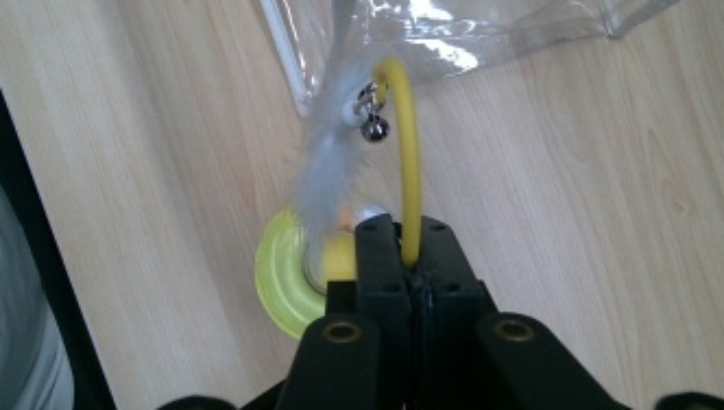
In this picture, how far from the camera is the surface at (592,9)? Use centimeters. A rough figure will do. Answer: Approximately 35 centimeters.
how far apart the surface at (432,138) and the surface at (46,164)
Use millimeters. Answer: Approximately 249 millimeters.
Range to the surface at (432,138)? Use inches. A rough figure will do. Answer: Approximately 13 inches.
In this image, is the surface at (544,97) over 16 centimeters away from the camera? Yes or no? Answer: Yes.
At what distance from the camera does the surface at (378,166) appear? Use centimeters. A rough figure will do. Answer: Approximately 32 centimeters.
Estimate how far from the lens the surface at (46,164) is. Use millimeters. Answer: Approximately 295 millimeters.
